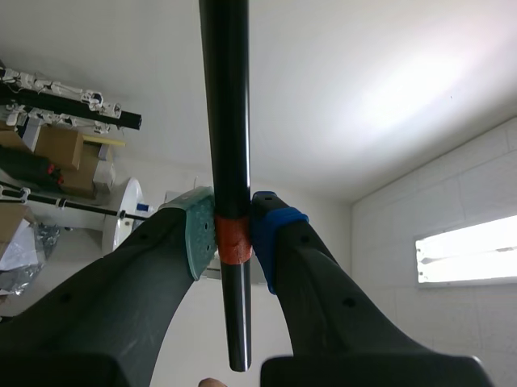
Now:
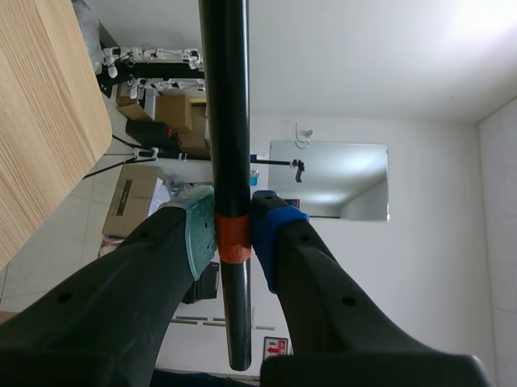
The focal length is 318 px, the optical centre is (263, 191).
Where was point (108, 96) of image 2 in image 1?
out of view
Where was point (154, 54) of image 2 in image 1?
[48, 86]
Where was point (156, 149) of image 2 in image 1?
[27, 190]
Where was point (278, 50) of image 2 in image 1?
[187, 111]
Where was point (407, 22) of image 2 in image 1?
[303, 115]
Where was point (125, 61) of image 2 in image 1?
[9, 85]
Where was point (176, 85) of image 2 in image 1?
[69, 121]
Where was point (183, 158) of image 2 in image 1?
[61, 205]
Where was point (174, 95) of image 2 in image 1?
[64, 130]
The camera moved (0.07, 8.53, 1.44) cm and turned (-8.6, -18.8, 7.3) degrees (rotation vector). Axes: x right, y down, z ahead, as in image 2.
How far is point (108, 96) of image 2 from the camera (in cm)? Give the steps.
Match in image 1: out of view, so can't triangulate
Depth ≈ 184.7 cm
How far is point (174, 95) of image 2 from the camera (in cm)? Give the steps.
Match in image 1: (64, 130)
Lens distortion: small
With the camera's turn undone = (64, 130) rotated by (8.6, 18.8, -7.3) degrees = (176, 108)
Parallax in y = 108 - 95 = 13 px
Pixels from centre = 108 - 191 = -83 px
Depth = (focal length * move down - pixels from centre * move ahead) / parallax = (318 * 8.53 - (-83) * 1.44) / 13 = (2712.54 - (-119.52)) / 13 = 2832.06 / 13 = 217.9 cm
